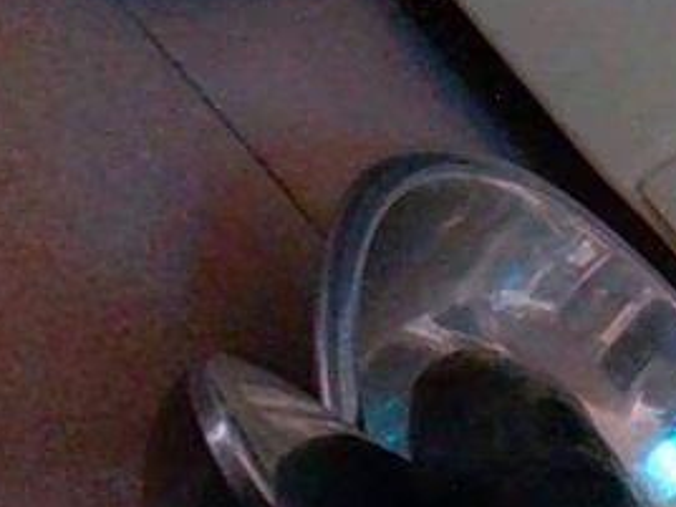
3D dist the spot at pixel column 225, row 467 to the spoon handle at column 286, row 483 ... 0.007 m
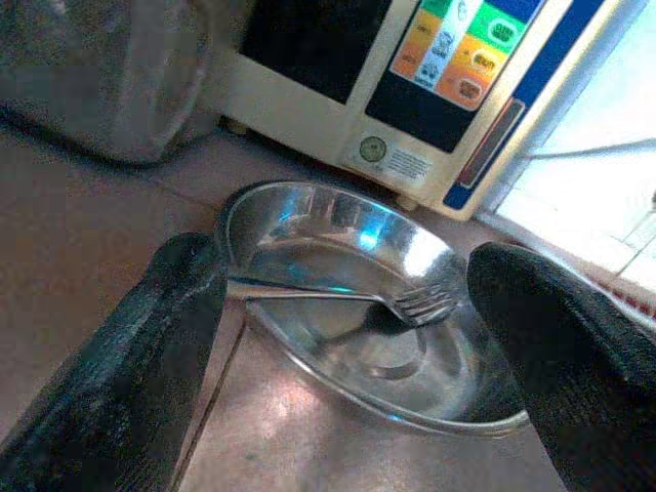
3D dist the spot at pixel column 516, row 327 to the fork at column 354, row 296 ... 0.125 m
